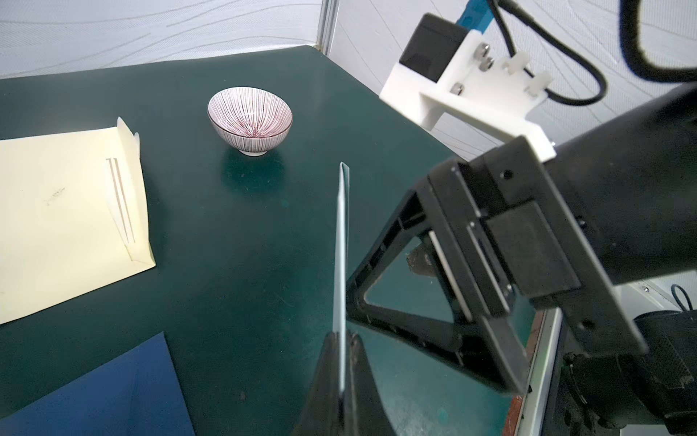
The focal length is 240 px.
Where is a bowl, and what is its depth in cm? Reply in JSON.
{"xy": [250, 115], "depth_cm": 38.1}
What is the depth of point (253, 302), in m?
0.251
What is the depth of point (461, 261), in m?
0.079
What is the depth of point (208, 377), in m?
0.207
